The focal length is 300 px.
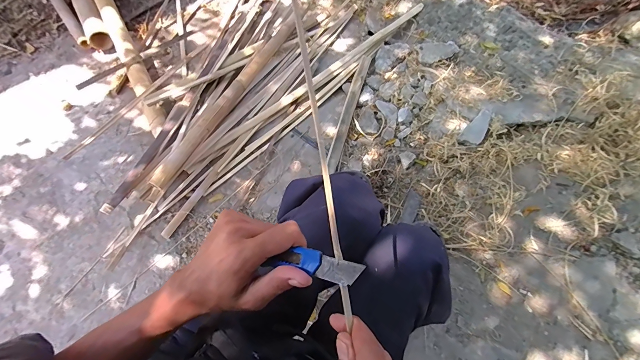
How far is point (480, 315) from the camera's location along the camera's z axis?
88.0 cm

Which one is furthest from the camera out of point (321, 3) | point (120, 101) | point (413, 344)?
point (321, 3)

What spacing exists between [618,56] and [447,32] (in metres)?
0.577

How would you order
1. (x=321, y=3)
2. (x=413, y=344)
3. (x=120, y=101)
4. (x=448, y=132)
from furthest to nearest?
1. (x=321, y=3)
2. (x=120, y=101)
3. (x=448, y=132)
4. (x=413, y=344)

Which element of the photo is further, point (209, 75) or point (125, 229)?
point (209, 75)

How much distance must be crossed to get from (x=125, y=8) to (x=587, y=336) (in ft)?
6.931

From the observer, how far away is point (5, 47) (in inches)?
51.67

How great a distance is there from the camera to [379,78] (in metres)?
1.171

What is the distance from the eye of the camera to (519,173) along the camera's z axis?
1028 millimetres

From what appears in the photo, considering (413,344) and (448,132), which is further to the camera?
(448,132)

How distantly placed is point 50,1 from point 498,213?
80.25 inches

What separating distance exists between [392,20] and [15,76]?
158.0 centimetres

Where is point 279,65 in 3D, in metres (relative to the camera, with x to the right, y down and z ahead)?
(-0.163, -0.461, 1.226)

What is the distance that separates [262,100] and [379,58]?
49.4 centimetres

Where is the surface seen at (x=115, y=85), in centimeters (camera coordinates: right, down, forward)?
(-80.0, -36.8, 118.3)

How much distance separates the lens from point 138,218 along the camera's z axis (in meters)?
0.949

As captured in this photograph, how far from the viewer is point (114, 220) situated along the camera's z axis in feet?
3.137

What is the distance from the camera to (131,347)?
1.035ft

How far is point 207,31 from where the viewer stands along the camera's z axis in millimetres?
1302

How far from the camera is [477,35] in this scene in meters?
1.166

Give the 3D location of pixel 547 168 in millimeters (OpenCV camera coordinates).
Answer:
(770, -39, 1028)

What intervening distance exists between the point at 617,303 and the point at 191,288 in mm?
1199

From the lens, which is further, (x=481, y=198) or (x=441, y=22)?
(x=441, y=22)
